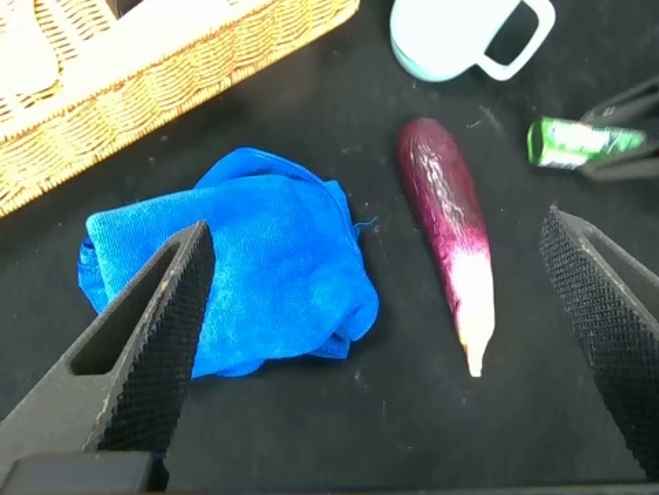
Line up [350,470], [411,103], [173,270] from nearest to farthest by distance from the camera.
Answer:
1. [173,270]
2. [350,470]
3. [411,103]

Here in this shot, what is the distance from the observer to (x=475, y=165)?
328 mm

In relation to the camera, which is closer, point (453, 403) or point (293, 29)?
point (453, 403)

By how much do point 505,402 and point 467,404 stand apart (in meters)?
0.03

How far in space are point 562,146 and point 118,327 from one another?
1.027 ft

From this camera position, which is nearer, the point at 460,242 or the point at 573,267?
the point at 573,267

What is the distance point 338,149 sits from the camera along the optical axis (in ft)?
1.05

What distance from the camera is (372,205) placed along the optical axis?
0.31 m

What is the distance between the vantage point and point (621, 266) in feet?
0.31

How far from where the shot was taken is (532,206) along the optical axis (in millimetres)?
324

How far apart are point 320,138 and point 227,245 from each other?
0.12m

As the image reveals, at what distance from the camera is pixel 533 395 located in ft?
0.95

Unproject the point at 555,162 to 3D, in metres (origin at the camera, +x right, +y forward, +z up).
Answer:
(0.164, 0.316, 0.061)

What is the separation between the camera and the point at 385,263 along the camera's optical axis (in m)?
0.30

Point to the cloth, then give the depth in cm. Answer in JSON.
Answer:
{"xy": [240, 282], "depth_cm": 24.3}

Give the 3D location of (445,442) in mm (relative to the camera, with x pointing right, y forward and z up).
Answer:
(73, 277, -122)

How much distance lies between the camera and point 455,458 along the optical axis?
27.5 cm

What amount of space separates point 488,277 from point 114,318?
240 mm
